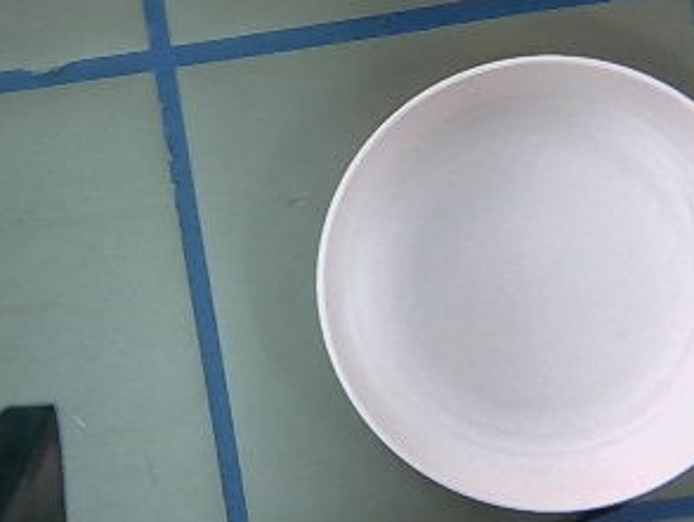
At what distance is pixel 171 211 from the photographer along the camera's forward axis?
498mm

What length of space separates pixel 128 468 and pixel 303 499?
0.271 ft

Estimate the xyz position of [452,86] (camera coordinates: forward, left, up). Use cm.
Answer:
(46.7, -4.5, 7.4)

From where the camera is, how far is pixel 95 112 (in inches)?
19.30

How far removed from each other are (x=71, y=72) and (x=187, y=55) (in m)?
0.053

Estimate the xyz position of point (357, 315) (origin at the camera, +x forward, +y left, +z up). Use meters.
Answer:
(0.491, -0.005, -0.024)

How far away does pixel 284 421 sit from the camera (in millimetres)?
516

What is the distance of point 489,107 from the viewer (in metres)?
0.475

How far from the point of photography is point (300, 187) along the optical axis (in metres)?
0.494

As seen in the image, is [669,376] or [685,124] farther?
[669,376]

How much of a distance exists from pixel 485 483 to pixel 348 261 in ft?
0.371

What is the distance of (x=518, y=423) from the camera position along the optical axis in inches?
19.82

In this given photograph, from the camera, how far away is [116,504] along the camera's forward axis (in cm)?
52.5

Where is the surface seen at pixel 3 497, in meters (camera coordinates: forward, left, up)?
(0.122, 0.037, -0.026)

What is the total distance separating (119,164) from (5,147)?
52 mm

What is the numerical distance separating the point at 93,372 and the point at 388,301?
14.1 centimetres

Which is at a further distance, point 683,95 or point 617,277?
point 617,277

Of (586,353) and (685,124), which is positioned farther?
(586,353)

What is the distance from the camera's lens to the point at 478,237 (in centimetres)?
49.1

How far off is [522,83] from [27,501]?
0.373 metres

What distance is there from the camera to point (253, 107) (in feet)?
1.601
